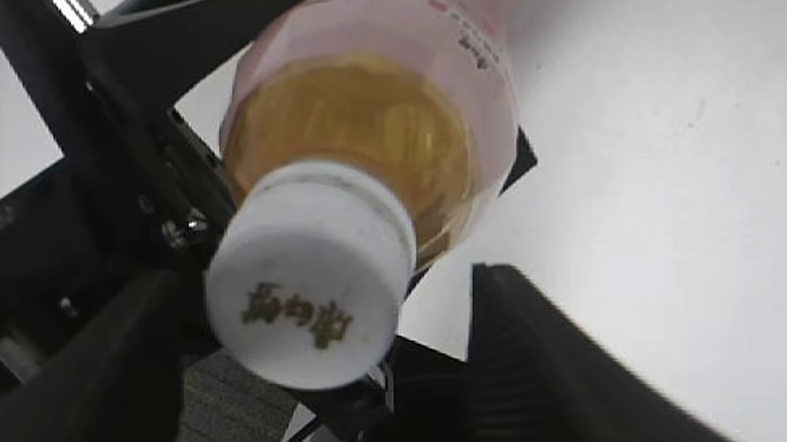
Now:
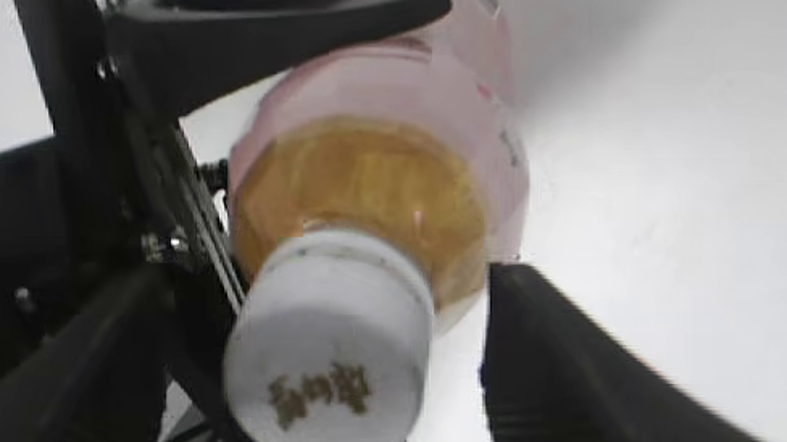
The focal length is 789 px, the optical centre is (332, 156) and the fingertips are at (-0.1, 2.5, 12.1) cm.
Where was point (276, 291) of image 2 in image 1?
[243, 225]
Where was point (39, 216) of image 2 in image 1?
[67, 230]
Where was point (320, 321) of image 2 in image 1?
[282, 244]
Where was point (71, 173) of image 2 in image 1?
[85, 185]
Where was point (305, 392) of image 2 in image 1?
[280, 312]
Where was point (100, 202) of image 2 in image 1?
[117, 204]
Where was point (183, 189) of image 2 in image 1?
[201, 178]
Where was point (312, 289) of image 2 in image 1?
[273, 216]
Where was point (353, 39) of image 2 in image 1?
out of view
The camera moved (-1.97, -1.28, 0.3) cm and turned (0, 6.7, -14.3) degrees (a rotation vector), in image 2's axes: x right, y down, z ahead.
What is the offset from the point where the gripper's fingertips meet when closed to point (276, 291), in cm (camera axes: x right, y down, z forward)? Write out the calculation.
Same point in image 1: (243, 225)
Lens distortion: small
With the camera's turn undone = (243, 225) rotated by (0, -6.7, 14.3) degrees = (134, 190)
Shift in x = 134 - 276 = -142 px
Pixels from centre = 134 - 332 = -198 px
Depth = (focal length · move right - pixels from centre · move ahead) / shift = (789 · (-1.97) - (-198) · 0.3) / (-142) = (-1554.33 - (-59.4)) / (-142) = -1494.93 / (-142) = 10.5 cm
Right of the camera = (x - centre x) · depth / focal length = (276 - 332) · 10.5 / 789 = -0.7 cm
Down from the camera = (y - centre y) · depth / focal length = (291 - 156) · 10.5 / 789 = 1.8 cm
From the fingertips = (right, down, depth) - fingertips = (-0.7, 1.8, 10.5) - (-0.1, 2.5, 12.1) = (-0.6, -0.7, -1.6) cm
Would closing now pinch that exact spot? maybe
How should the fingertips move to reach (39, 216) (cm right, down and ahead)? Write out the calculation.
Same point in image 1: (67, 230)
Lens distortion: small
With the camera's turn undone = (67, 230) rotated by (0, -6.7, 14.3) degrees = (-50, 151)
Shift in x = -50 - 39 = -89 px
Pixels from centre = -50 - 332 = -382 px
Depth = (focal length · move right - pixels from centre · move ahead) / shift = (789 · (-1.97) - (-382) · 0.3) / (-89) = (-1554.33 - (-114.6)) / (-89) = -1439.73 / (-89) = 16.2 cm
Right of the camera = (x - centre x) · depth / focal length = (39 - 332) · 16.2 / 789 = -6.0 cm
Down from the camera = (y - centre y) · depth / focal length = (216 - 156) · 16.2 / 789 = 1.2 cm
From the fingertips = (right, down, depth) - fingertips = (-6.0, 1.2, 16.2) - (-0.1, 2.5, 12.1) = (-5.9, -1.3, 4.1) cm
Would closing now pinch that exact spot? no
